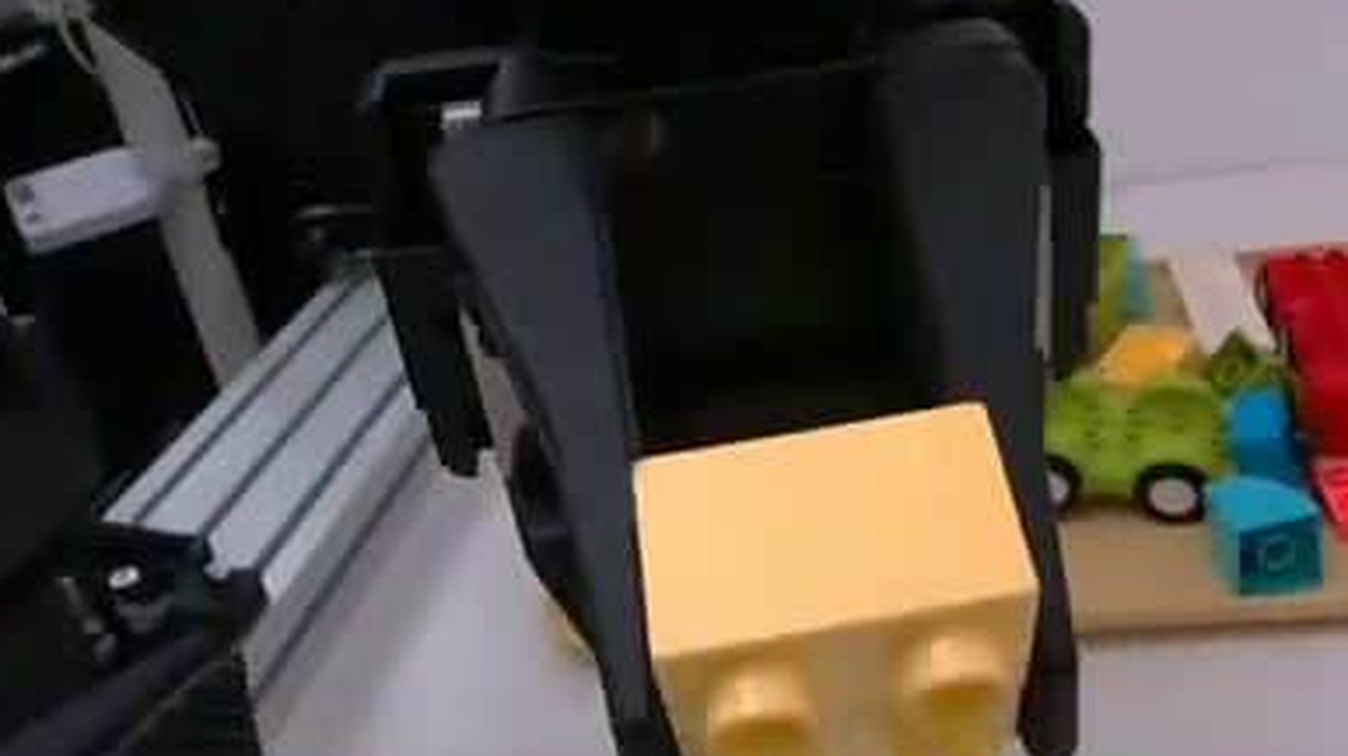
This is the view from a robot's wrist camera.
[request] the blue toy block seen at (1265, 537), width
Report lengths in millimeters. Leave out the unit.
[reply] 37
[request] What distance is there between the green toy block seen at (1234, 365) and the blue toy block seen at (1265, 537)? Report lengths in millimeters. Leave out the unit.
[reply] 116
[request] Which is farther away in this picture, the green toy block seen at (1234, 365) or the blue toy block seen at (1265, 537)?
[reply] green toy block
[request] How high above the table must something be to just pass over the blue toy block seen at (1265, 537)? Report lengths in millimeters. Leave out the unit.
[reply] 36
